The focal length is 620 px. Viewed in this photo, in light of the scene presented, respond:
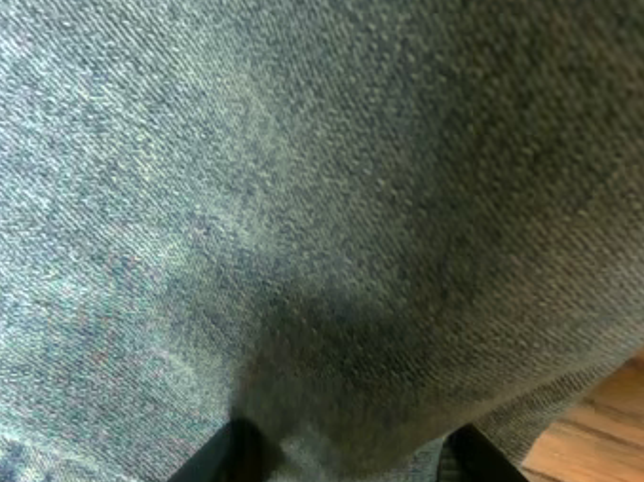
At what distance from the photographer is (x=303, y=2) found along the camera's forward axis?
0.074 m

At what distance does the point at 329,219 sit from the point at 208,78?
0.025 meters

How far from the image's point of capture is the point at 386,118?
0.255 feet

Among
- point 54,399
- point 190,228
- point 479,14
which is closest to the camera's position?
point 479,14

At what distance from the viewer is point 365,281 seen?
0.088m

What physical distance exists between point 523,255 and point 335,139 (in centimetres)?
2.9

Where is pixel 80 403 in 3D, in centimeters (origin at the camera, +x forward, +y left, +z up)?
(11.3, 4.3, -2.9)

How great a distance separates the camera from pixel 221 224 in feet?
0.300

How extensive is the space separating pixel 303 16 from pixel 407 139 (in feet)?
0.065

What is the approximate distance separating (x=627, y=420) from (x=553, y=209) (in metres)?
0.042

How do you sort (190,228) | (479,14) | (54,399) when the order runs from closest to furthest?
(479,14) < (190,228) < (54,399)

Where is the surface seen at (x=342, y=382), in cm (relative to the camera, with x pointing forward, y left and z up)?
(9.4, -0.3, -2.2)

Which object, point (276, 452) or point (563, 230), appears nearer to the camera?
point (563, 230)

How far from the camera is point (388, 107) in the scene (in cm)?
7.7

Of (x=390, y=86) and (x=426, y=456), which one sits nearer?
(x=390, y=86)

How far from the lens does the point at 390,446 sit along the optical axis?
0.096 meters

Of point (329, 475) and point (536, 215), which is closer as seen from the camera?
point (536, 215)

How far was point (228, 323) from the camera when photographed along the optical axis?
0.098 m

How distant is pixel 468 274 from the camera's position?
83 millimetres

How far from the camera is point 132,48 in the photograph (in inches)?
3.28

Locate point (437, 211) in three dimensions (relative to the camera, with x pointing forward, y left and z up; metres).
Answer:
(0.081, -0.015, 0.004)

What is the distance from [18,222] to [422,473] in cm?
7.7

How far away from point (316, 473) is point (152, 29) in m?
0.072
